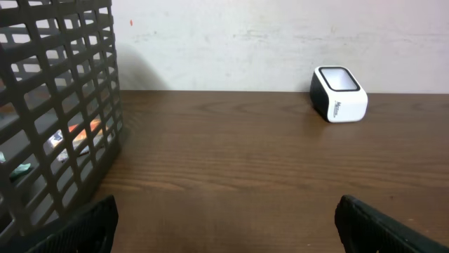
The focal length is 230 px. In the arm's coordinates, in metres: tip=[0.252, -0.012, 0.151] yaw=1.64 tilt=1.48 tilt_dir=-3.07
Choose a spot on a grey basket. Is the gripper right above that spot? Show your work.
Grey basket: at (64, 98)
Spot straight below the gripper: below the picture
Gap right in the picture ≈ -0.151 m
Gap up in the picture ≈ 0.129 m
Picture right, in the arm's axes = (cos(yaw), sin(yaw)) = (cos(1.64), sin(1.64)) = (-0.069, 0.998)
Picture up, in the arm's axes = (-sin(yaw), cos(yaw)) = (-0.998, -0.069)
Move = gap right × picture right + gap up × picture up = -0.151 × (-0.069, 0.998) + 0.129 × (-0.998, -0.069) = (-0.118, -0.160) m
Target = tip + move = (0.252, -0.012) + (-0.118, -0.160) = (0.134, -0.172) m
Length of the move = √((-0.118)² + (-0.160)²) = 0.199 m
Lined up (within 0.02 m)? 0.199 ≥ 0.02, so no
